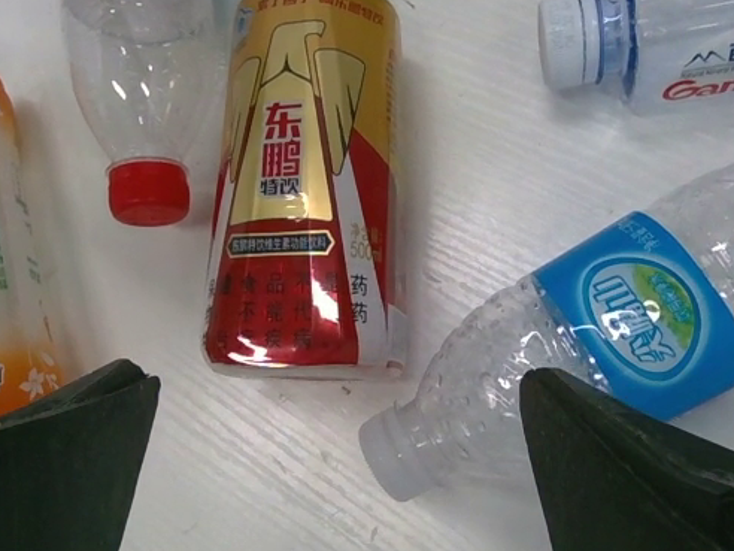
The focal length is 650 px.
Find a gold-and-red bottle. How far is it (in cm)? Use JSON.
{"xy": [305, 318], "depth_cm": 20.1}
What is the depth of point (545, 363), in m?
0.191
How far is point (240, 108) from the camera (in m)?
0.224
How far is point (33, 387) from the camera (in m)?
0.257
